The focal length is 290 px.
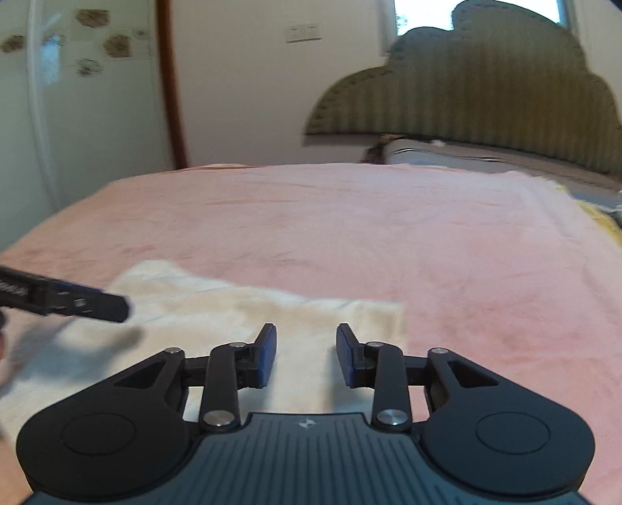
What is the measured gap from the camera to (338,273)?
0.980 feet

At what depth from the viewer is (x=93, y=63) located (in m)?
0.84

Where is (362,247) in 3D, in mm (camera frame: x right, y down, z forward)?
(60, -6, 340)

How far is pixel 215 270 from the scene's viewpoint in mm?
317

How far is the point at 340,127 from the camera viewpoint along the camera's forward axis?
4.183ft

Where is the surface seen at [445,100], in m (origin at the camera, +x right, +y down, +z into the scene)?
(0.591, -0.672, 1.090)

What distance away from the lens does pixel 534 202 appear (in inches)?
17.34

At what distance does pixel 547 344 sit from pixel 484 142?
1.26 meters

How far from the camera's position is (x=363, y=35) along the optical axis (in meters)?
1.07

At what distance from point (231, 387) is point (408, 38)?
1417 millimetres

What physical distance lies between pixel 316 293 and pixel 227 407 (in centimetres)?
21.4

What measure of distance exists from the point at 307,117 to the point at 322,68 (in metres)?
0.25

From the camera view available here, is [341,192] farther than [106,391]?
Yes

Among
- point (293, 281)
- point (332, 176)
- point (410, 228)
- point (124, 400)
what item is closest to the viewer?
point (124, 400)

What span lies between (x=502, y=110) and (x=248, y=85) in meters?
1.22

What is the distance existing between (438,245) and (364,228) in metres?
0.10

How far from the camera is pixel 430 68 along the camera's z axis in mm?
1037

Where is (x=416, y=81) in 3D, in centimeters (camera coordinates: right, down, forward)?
(45.8, -75.1, 108.4)

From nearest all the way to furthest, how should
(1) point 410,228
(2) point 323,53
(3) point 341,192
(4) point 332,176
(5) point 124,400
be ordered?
(5) point 124,400
(1) point 410,228
(3) point 341,192
(4) point 332,176
(2) point 323,53

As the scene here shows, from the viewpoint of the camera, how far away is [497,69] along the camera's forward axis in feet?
3.08

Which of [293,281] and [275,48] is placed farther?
[275,48]

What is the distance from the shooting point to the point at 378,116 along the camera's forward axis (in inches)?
47.49
